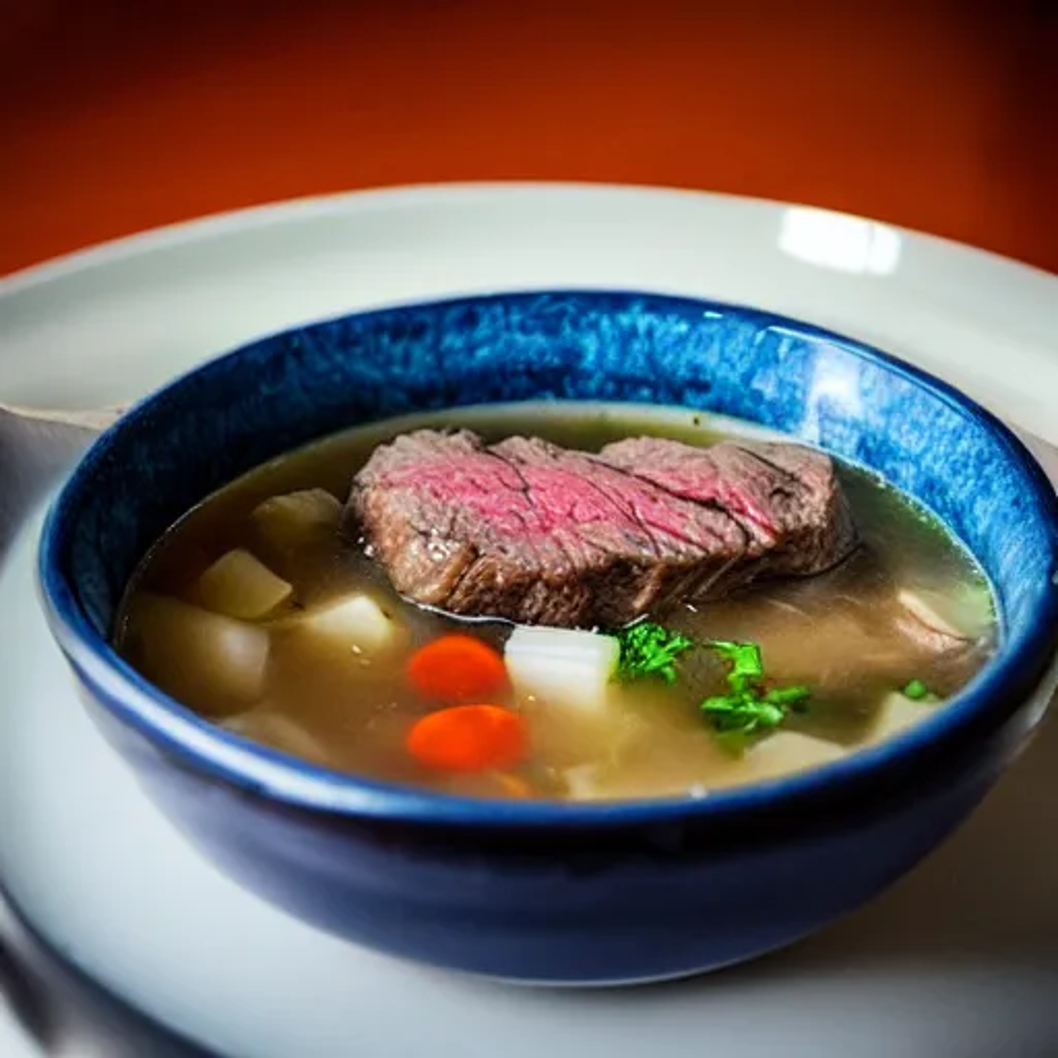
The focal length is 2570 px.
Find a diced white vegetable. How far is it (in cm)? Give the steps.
Pixel: (199, 651)
Edge pixels: (129, 616), (263, 682)
Apparent size = √((263 − 129)² + (682 − 616)²) = 149 px
Real size ≈ 2.3 cm
Distance from the camera = focal length × real size / apparent size = 2570 × 2.3 / 149 = 39.7 cm
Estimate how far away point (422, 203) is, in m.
0.536
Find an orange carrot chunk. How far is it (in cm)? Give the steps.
Pixel: (470, 738)
Edge pixels: (408, 742), (527, 736)
Apparent size = √((527 − 408)² + (742 − 736)²) = 119 px
Real size ≈ 1.7 cm
Distance from the camera = focal length × real size / apparent size = 2570 × 1.7 / 119 = 36.7 cm
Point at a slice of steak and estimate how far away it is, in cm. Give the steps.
Pixel: (567, 530)
Edge pixels: (348, 517), (835, 538)
Apparent size = √((835 − 348)² + (538 − 517)²) = 487 px
Real size ≈ 7.8 cm
Distance from the camera = focal length × real size / apparent size = 2570 × 7.8 / 487 = 41.2 cm
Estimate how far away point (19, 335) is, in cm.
48.7
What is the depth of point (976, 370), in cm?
47.8
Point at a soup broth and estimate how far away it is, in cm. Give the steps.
Pixel: (569, 695)
Edge pixels: (122, 620), (984, 658)
Apparent size = √((984 − 122)² + (658 − 620)²) = 863 px
Real size ≈ 13.2 cm
Distance from the camera = focal length × real size / apparent size = 2570 × 13.2 / 863 = 39.3 cm
